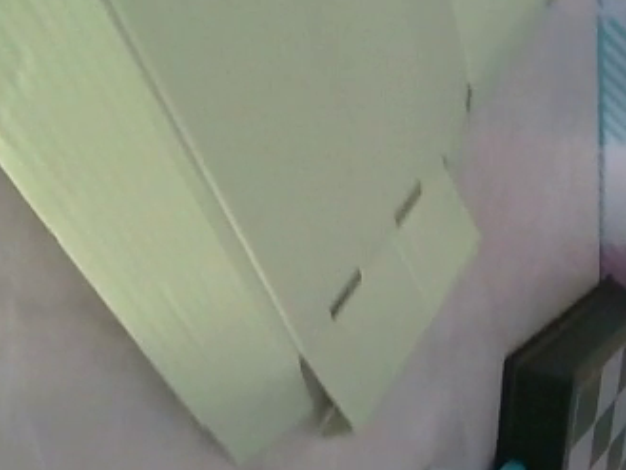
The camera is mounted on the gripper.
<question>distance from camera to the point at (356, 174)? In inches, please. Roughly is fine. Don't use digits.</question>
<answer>ten inches</answer>
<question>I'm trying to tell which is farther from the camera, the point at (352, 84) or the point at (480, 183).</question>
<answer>the point at (480, 183)</answer>
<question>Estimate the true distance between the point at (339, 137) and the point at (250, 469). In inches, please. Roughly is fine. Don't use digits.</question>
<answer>five inches</answer>
